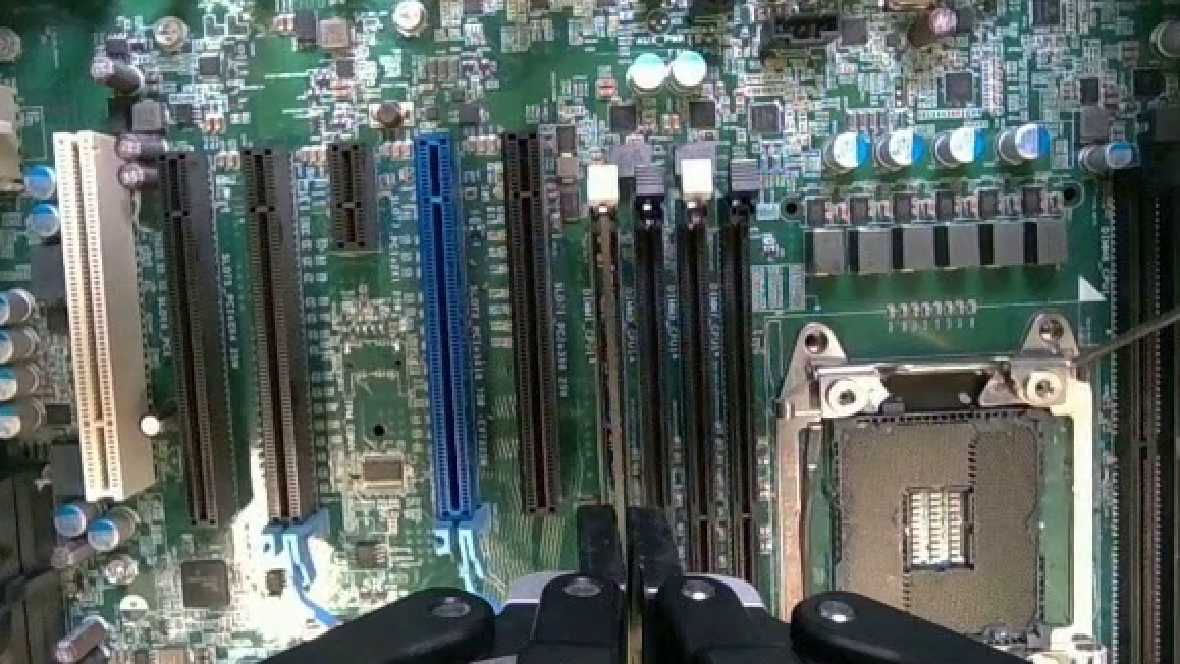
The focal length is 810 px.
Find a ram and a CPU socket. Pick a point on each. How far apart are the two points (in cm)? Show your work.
Ram: pixel (610, 343), depth ≈ 19.2 cm
CPU socket: pixel (940, 512), depth ≈ 19.5 cm
Difference in the image plane ≈ 9.1 cm
Depth difference = 19.5 - 19.2 = 0.3 cm
Total distance = √(difference in the image plane² + depth difference²) = √(9.1² + 0.3²) = 9.1 cm
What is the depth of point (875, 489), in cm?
19.5
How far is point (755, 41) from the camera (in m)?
0.191
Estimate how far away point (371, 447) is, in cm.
20.1
